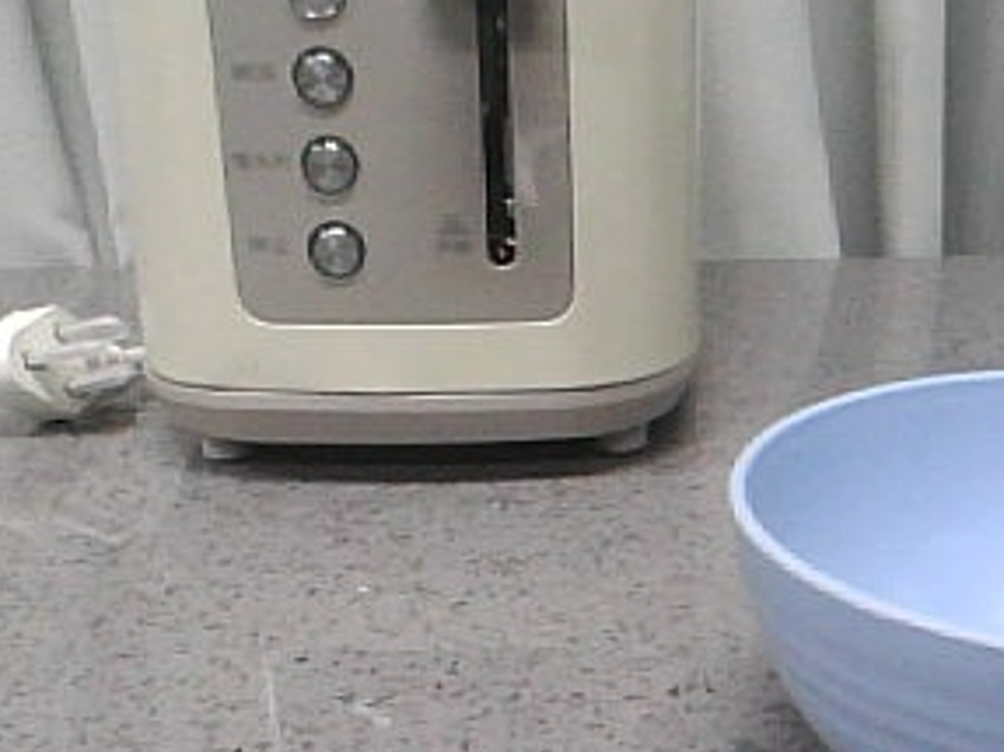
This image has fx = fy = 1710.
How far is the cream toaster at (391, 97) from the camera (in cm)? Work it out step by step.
True span ≈ 14.0 cm
Endpoints: (120, 97), (694, 97)
Span in the image = 694 - 120 = 574 px
Depth = focal length × true span / span in the image = 1710 × 14.0 / 574 = 41.7 cm
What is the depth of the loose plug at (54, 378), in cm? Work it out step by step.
True span ≈ 3.3 cm
Endpoints: (54, 306), (54, 421)
Span in the image = 421 - 306 = 115 px
Depth = focal length × true span / span in the image = 1710 × 3.3 / 115 = 49.1 cm
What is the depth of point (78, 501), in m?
0.439
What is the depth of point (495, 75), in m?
0.407
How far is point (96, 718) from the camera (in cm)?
33.2
